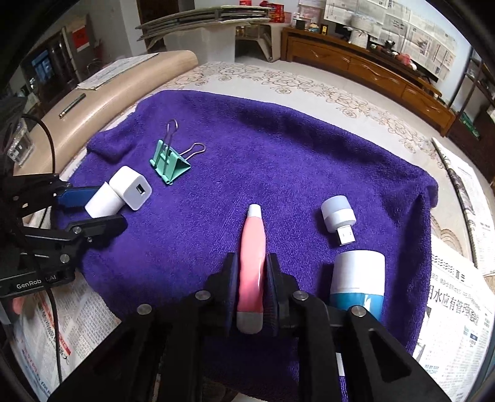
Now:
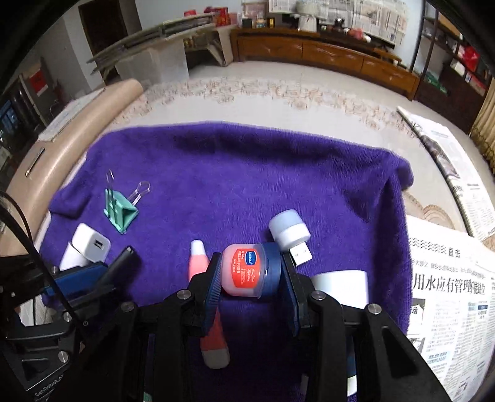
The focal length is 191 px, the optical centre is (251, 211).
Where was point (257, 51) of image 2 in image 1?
[305, 54]
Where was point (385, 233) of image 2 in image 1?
[411, 237]
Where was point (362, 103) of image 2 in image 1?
[403, 126]
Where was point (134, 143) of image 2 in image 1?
[193, 106]
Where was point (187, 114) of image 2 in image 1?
[245, 94]
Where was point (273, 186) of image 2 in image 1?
[324, 175]
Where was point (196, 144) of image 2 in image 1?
[259, 121]
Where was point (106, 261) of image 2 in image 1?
[142, 208]
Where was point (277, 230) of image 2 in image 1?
[330, 210]
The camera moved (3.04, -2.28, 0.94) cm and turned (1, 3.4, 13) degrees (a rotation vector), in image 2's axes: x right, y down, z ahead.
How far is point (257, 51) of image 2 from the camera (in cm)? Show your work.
Match in image 1: (305, 54)
Lens distortion: too large to triangulate
Depth by eye: about 134.1 cm
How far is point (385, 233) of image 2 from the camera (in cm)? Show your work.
Match in image 1: (411, 237)
Lens distortion: too large to triangulate
Depth by eye: about 11.7 cm
